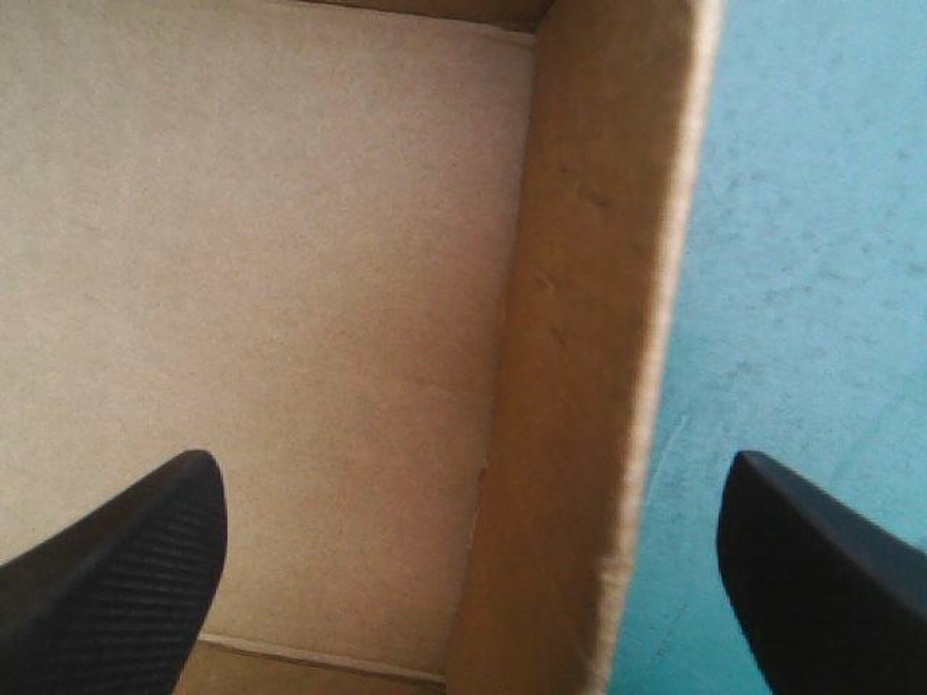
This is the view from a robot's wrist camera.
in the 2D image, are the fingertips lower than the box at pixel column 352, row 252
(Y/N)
Y
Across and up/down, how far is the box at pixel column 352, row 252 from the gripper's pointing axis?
1.2 inches to the left / 0.9 inches up
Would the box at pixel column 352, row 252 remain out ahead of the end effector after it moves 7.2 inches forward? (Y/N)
N
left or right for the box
left
